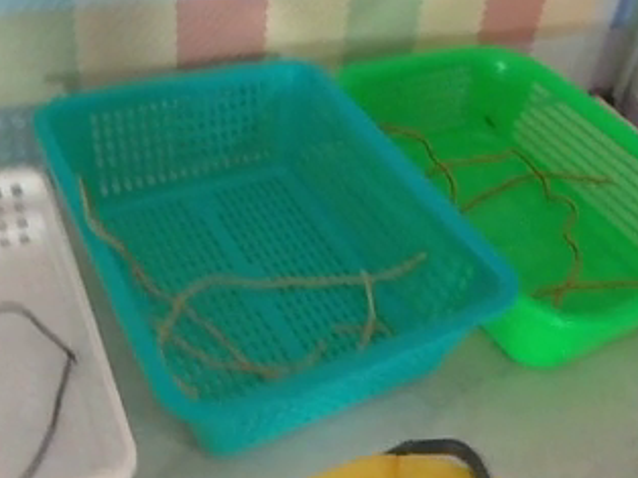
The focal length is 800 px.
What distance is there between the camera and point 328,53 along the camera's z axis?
815 mm

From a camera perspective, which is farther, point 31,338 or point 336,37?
point 336,37

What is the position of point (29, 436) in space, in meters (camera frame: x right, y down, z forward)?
(-0.191, 0.130, 0.555)

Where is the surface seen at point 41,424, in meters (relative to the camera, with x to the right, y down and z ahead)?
(-0.185, 0.124, 0.562)

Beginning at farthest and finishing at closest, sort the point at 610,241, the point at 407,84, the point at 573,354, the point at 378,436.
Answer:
the point at 407,84
the point at 610,241
the point at 573,354
the point at 378,436

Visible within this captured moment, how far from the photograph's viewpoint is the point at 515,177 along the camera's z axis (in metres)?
0.835

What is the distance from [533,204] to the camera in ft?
2.641

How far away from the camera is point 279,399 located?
1.551ft

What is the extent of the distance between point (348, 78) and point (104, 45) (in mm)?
227

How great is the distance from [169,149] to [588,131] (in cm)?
41.2

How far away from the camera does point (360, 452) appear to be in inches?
22.58

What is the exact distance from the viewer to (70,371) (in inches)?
23.51

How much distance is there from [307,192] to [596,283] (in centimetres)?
28.5

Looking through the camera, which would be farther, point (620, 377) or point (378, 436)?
point (620, 377)

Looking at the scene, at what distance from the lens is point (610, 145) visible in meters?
0.764

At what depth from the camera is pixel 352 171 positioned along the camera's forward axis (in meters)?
0.706

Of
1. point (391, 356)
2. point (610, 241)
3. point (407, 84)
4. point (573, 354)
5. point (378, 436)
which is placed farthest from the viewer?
point (407, 84)

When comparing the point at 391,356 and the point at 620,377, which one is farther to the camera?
the point at 620,377

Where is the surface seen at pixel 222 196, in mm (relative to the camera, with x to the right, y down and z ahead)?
(-89, -41, 758)

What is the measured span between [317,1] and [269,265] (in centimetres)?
26.7

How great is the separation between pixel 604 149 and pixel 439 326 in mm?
353

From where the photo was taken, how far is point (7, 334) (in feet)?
2.020

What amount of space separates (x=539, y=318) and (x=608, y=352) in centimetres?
14.5
